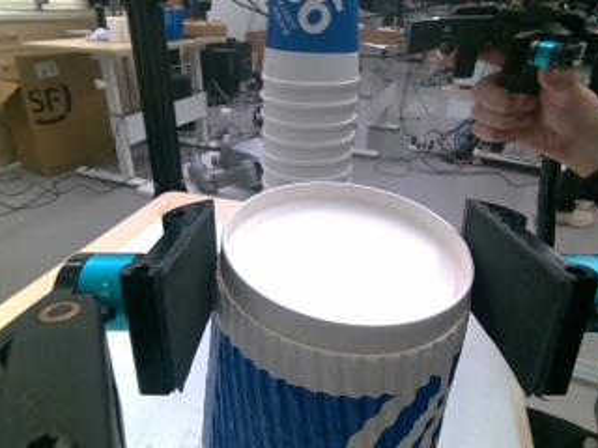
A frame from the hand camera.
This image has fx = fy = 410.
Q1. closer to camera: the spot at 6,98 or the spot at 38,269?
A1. The spot at 38,269

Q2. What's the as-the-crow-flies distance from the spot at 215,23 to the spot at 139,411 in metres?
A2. 2.59 m

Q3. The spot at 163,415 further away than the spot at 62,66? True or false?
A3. False

